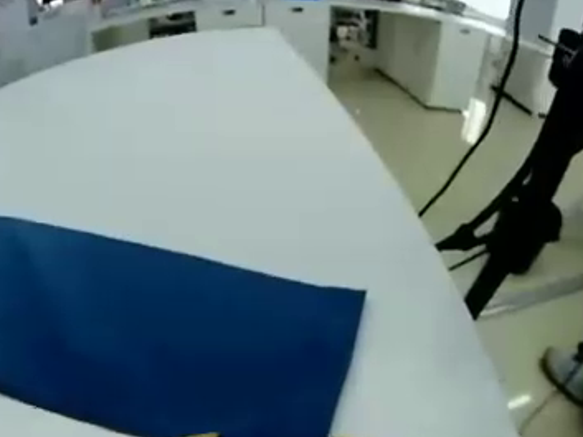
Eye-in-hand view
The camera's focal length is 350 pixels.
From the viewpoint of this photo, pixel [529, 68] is 2.88 meters away.
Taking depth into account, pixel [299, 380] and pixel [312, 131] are 0.23 meters apart.
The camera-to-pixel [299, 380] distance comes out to 0.13 meters.
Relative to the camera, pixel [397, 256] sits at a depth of 0.19 meters.
